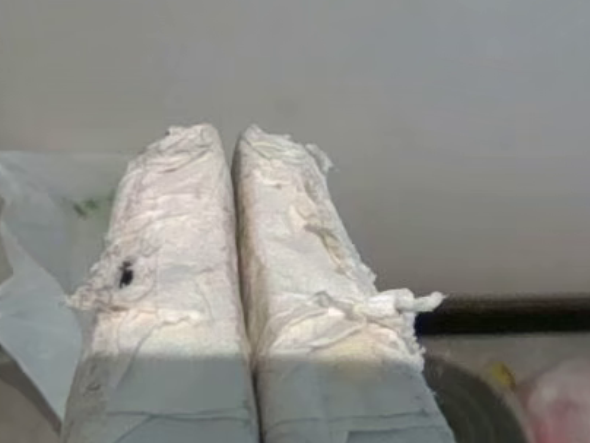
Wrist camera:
How far do you reckon pixel [580, 437] is from the trash bag at [25, 297]?
[A] 30.8 centimeters
[B] 44.5 centimeters
[C] 64.3 centimeters
[B] 44.5 centimeters
How far do you reckon pixel [3, 364] is from pixel [22, 246]?
[A] 11.3 centimeters
[B] 23.6 centimeters
[C] 16.3 centimeters
[D] 7.8 centimeters
[B] 23.6 centimeters
How far do you reckon pixel [472, 398] is from pixel [10, 253]?
[A] 25.9 centimeters
[B] 39.3 centimeters
[B] 39.3 centimeters
How far do you reckon pixel [491, 221] is from pixel [581, 290]?
[A] 32.3 centimeters
[B] 15.2 centimeters
[B] 15.2 centimeters
How far away does the trash bag at [25, 297] sit from the point where this was shot?
[A] 64.6 centimeters
[B] 23.2 centimeters
[C] 38.7 centimeters
[A] 64.6 centimeters
camera to pixel [580, 437] distance pls
[A] 43.1 centimeters
[B] 139.8 centimeters
[C] 77.6 centimeters
[D] 23.9 centimeters
[C] 77.6 centimeters
